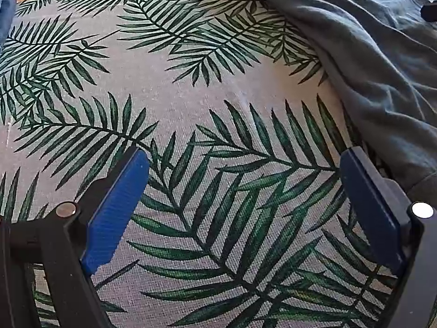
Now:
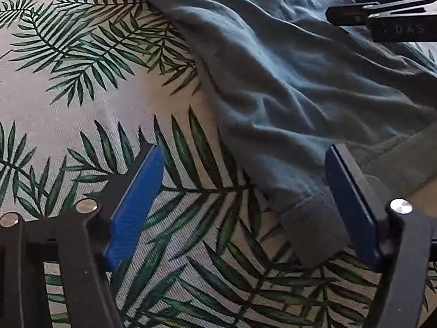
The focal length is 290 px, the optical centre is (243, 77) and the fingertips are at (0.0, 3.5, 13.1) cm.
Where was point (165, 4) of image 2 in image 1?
[283, 3]
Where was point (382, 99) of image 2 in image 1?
out of view
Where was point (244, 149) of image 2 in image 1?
[375, 131]
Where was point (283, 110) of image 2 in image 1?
[405, 100]
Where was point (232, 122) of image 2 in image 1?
[365, 108]
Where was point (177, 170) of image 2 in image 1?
[311, 149]
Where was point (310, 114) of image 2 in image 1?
[422, 108]
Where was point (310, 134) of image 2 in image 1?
[427, 123]
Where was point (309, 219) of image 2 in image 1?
[436, 191]
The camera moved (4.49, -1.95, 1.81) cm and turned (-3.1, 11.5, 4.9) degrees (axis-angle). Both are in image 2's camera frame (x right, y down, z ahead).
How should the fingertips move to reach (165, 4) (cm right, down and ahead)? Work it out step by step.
Same point in image 1: (283, 3)
Lens distortion: too large to triangulate
Depth ≈ 23.7 cm
Right of the camera ≈ -6.7 cm
Down from the camera ≈ -6.2 cm
Offset = (right, down, depth) - fingertips = (-6.7, -6.2, 23.7) - (0.0, 3.5, 13.1) = (-6.7, -9.7, 10.6) cm
Is that point where the fingertips would close? no
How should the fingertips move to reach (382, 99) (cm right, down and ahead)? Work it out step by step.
Same point in image 1: out of view, so can't triangulate
Depth ≈ 18.1 cm
Right of the camera ≈ 9.5 cm
Down from the camera ≈ 1.5 cm
Offset = (right, down, depth) - fingertips = (9.5, 1.5, 18.1) - (0.0, 3.5, 13.1) = (9.5, -2.0, 5.0) cm
Is that point where the fingertips would close? no
